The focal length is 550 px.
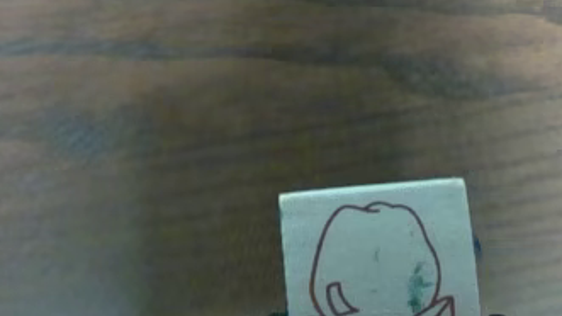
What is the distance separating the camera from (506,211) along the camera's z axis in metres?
0.129

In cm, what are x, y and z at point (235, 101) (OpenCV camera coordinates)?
(-1.0, -1.3, 13.3)

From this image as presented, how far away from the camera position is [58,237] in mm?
132

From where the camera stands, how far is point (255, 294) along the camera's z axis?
130 millimetres

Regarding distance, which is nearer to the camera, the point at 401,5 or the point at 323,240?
the point at 323,240

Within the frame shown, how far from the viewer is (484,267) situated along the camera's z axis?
0.128 metres

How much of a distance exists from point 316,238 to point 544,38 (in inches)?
3.52

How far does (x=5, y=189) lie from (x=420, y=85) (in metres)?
0.096

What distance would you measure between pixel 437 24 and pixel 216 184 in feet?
0.217

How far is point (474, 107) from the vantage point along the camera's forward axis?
13.1cm

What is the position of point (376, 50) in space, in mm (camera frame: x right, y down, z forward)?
(23, -26, 133)

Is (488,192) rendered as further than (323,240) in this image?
Yes

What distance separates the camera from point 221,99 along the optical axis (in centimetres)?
13.3

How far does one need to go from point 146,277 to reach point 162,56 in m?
0.050

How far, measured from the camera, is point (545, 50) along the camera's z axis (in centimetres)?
13.2

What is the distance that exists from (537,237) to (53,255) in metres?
0.112

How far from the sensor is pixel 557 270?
0.420 feet

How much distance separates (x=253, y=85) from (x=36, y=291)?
65 mm

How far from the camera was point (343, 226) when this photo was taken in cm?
8.4

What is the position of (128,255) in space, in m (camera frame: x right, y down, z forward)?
(-0.033, 0.022, 0.131)
